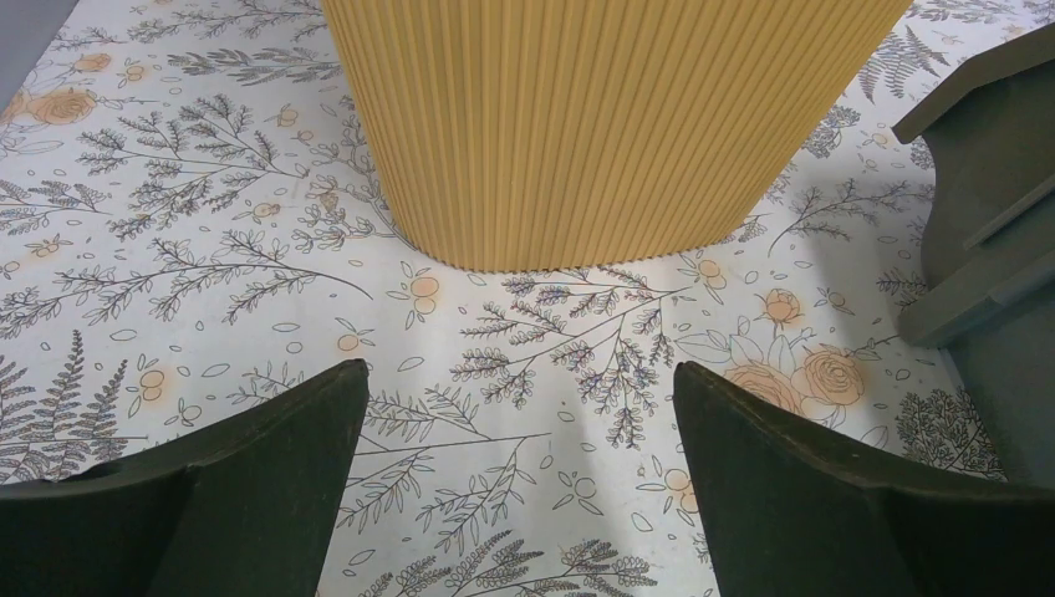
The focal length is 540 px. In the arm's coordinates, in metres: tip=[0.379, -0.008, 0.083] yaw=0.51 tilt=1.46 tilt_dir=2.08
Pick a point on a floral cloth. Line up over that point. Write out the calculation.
Floral cloth: pixel (214, 268)
Going straight down, the gripper lands at: (511, 454)
Gap right in the image ≈ -0.140 m
Gap up in the image ≈ 0.082 m
Image right, in the arm's axes = (cos(yaw), sin(yaw)) = (cos(0.51), sin(0.51)) = (0.873, 0.488)
Image up, in the arm's axes = (-sin(yaw), cos(yaw)) = (-0.488, 0.873)
Move = gap right × image right + gap up × image up = -0.140 × (0.873, 0.488) + 0.082 × (-0.488, 0.873) = (-0.162, 0.003) m
Goal = tip + move = (0.379, -0.008) + (-0.162, 0.003) = (0.217, -0.005) m
Distance to move = √((-0.162)² + 0.003²) = 0.162 m
Lined up already (within 0.02 m)? 0.162 ≥ 0.02, so no
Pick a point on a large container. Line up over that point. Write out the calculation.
Large container: pixel (587, 124)
Going straight down, the gripper lands at: (511, 454)
Gap right in the image ≈ 0.020 m
Gap up in the image ≈ 0.081 m
Image right, in the arm's axes = (cos(yaw), sin(yaw)) = (cos(0.51), sin(0.51)) = (0.873, 0.488)
Image up, in the arm's axes = (-sin(yaw), cos(yaw)) = (-0.488, 0.873)
Move = gap right × image right + gap up × image up = 0.020 × (0.873, 0.488) + 0.081 × (-0.488, 0.873) = (-0.022, 0.080) m
Goal = tip + move = (0.379, -0.008) + (-0.022, 0.080) = (0.357, 0.072) m
Distance to move = √((-0.022)² + 0.080²) = 0.083 m
Lined up already (within 0.02 m)? 0.083 ≥ 0.02, so no
